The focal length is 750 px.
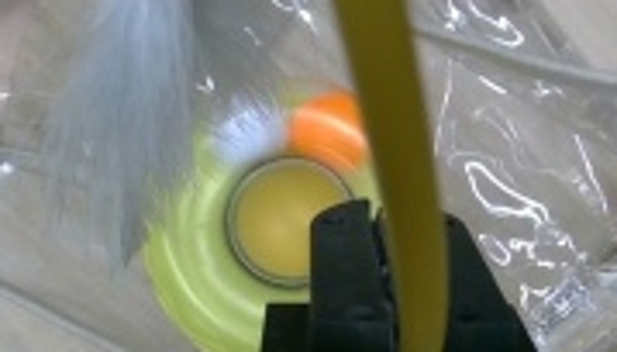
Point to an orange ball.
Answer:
(329, 129)

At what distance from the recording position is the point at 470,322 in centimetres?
8.2

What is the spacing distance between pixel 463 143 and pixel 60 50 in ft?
0.676

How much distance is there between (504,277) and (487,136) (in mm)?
75

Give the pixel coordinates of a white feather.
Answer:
[122, 94]

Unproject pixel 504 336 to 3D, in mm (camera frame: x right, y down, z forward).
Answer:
(22, 18, 82)

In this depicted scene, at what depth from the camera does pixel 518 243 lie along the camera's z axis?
0.393 meters

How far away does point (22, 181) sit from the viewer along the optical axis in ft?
1.201

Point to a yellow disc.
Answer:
(198,281)

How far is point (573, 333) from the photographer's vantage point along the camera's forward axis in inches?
15.61

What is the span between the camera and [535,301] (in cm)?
39.4

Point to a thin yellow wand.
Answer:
(370, 12)

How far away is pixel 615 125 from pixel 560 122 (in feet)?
0.099

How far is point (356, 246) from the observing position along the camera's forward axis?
0.112 m

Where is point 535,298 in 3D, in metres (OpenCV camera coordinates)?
(0.121, 0.066, 0.394)

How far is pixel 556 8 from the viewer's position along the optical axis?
1.288ft

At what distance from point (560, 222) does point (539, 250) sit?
0.060ft

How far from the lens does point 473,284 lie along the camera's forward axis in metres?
0.090
